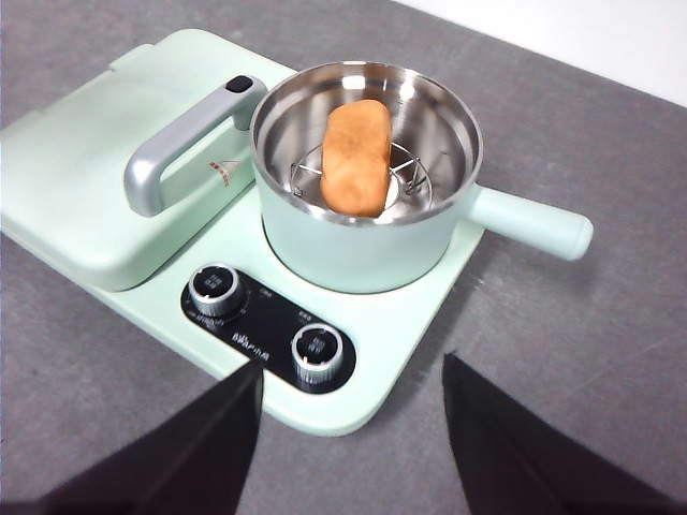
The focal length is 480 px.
Input: quick check: the orange-brown potato seen at (356, 158) or the spot at pixel (616, 379) closer to cam?
Output: orange-brown potato seen at (356, 158)
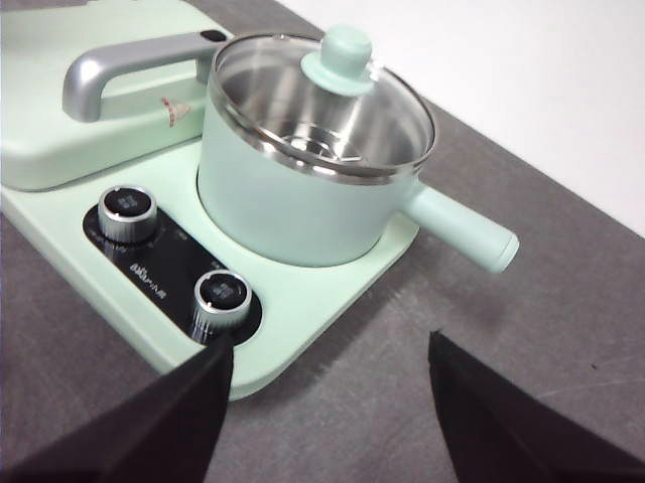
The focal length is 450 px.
Input: quick check: the spot at pixel (341, 218) or the spot at pixel (543, 351) closer to cam?
Output: spot at pixel (341, 218)
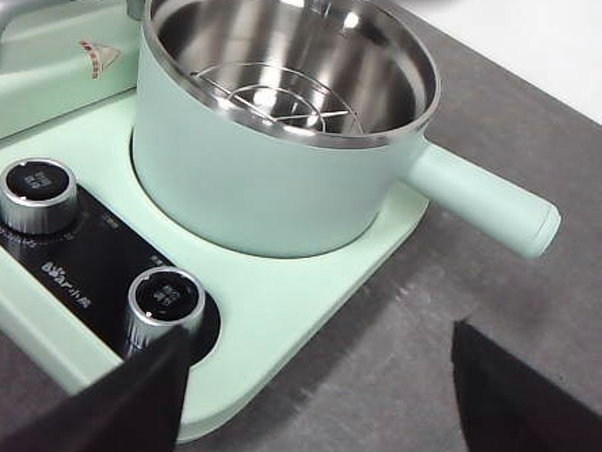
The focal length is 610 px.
Input: quick check: the spot at pixel (338, 27) or the steamer seen at (284, 133) closer to cam?
Output: steamer seen at (284, 133)
